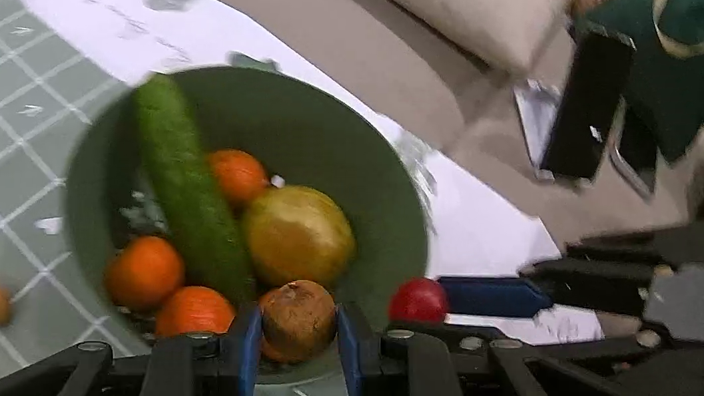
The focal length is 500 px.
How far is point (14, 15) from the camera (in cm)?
38.7
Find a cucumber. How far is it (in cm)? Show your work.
Pixel: (204, 230)
Opposite edges: (145, 81), (232, 302)
Size in pixels = √((232 − 145)² + (302 − 81)²) = 238 px
Actual size ≈ 13.1 cm
Distance = focal length × actual size / size in pixels = 500 × 13.1 / 238 = 27.5 cm
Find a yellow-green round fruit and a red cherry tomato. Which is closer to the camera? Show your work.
Yellow-green round fruit: at (296, 233), depth ≈ 27.2 cm
Red cherry tomato: at (419, 299), depth ≈ 19.7 cm
Compare the depths: 19.7 < 27.2
Closer: red cherry tomato
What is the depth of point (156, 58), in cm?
40.2
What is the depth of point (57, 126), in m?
0.333
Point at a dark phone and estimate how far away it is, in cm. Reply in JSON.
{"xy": [603, 56], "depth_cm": 39.6}
